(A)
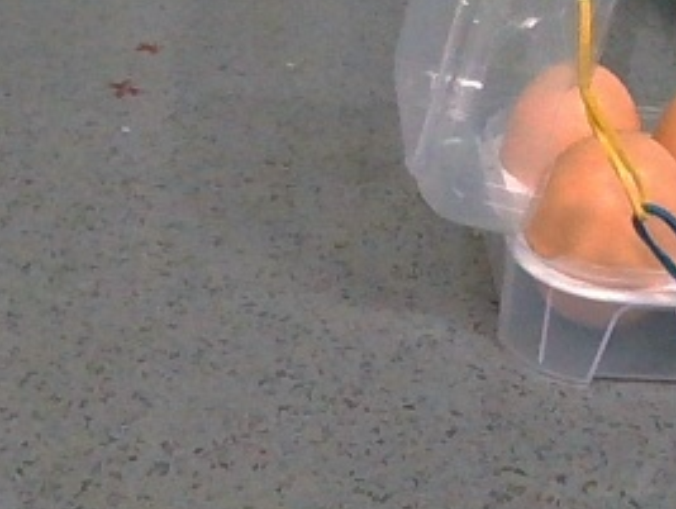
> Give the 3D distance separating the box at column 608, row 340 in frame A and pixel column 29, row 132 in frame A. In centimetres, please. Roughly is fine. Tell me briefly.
23 cm
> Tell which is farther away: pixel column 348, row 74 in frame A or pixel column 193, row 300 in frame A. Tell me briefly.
Pixel column 348, row 74 in frame A is deeper.
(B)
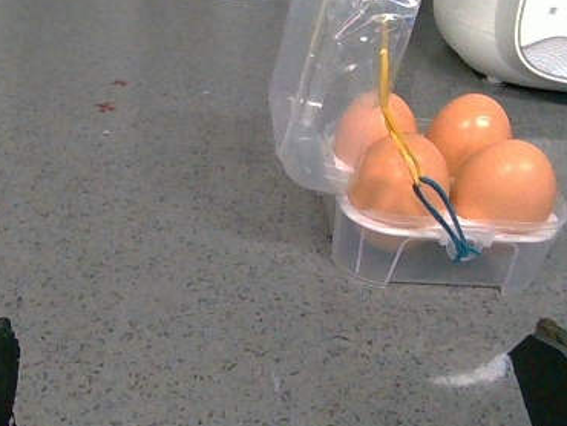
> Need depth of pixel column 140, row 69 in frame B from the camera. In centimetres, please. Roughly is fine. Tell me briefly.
The depth is 48 cm.
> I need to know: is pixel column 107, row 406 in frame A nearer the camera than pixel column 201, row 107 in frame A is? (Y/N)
Y.
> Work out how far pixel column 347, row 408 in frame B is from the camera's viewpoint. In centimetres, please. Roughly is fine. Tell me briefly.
Pixel column 347, row 408 in frame B sits about 22 cm away.
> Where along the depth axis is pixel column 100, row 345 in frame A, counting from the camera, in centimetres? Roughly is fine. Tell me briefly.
Looks like 27 cm.
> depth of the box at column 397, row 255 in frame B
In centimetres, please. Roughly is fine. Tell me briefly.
Somewhere near 27 cm.
